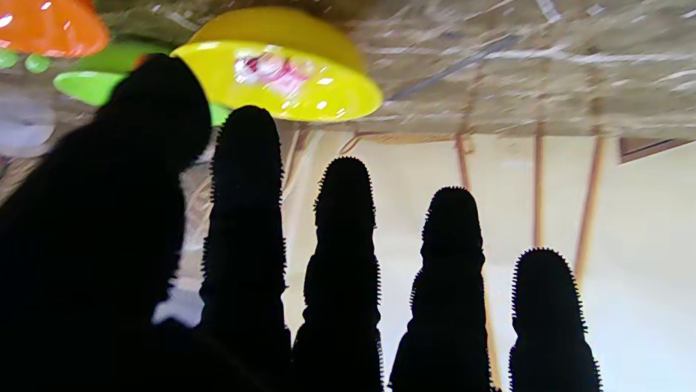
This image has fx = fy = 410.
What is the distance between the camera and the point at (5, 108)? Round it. 70 cm
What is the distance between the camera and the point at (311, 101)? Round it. 33 cm
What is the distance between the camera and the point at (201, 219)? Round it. 65 cm
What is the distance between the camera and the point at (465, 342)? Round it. 11 cm
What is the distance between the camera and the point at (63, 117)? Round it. 72 cm
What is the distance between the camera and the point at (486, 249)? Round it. 57 cm
